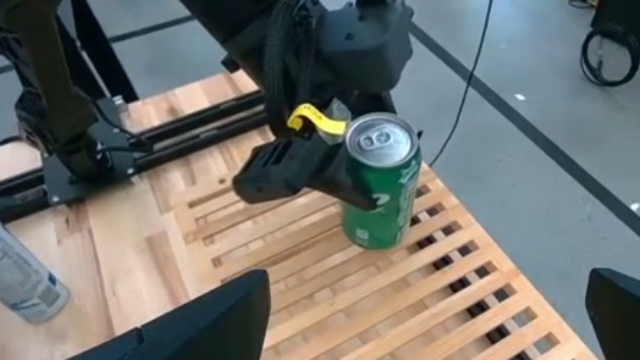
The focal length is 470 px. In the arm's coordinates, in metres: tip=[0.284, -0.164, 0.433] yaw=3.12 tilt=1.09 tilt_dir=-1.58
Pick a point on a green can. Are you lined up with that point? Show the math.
Green can: at (381, 183)
Where the gripper would land, going straight down: below the image
Offset right in the image ≈ -0.021 m
Offset up in the image ≈ 0.192 m
Image right, in the arm's axes = (cos(yaw), sin(yaw)) = (cos(3.12), sin(3.12)) = (-1.000, 0.022)
Image up, in the arm's axes = (-sin(yaw), cos(yaw)) = (-0.022, -1.000)
Move = offset right · image right + offset up · image up = -0.021 · (-1.000, 0.022) + 0.192 · (-0.022, -1.000) = (0.017, -0.192) m
Goal = tip + move = (0.284, -0.164) + (0.017, -0.192) = (0.301, -0.356) m
Length of the move = √(0.017² + (-0.192)²) = 0.193 m
Lined up (within 0.02 m)? 0.193 ≥ 0.02, so no
